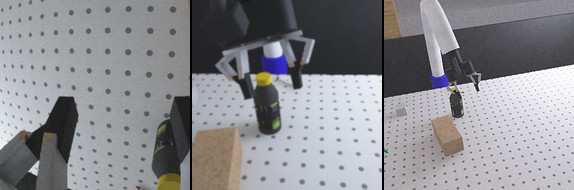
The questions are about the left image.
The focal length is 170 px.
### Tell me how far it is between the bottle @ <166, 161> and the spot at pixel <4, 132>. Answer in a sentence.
A straight line from the bottle @ <166, 161> to the spot at pixel <4, 132> would be 48.3 cm long.

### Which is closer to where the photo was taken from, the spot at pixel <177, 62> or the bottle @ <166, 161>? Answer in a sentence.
Between the spot at pixel <177, 62> and the bottle @ <166, 161>, the lens is nearest to the bottle @ <166, 161>.

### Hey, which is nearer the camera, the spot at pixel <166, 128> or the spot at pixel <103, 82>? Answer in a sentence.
Comparing the spot at pixel <166, 128> with the spot at pixel <103, 82>, the nearer to the camera is the spot at pixel <166, 128>.

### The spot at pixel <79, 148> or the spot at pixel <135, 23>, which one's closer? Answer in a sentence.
Checking the spot at pixel <135, 23> against the spot at pixel <79, 148>, the one with less depth is the spot at pixel <135, 23>.

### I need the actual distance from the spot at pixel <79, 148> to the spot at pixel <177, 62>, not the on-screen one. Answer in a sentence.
The actual distance between the spot at pixel <79, 148> and the spot at pixel <177, 62> is close to 27.1 cm.

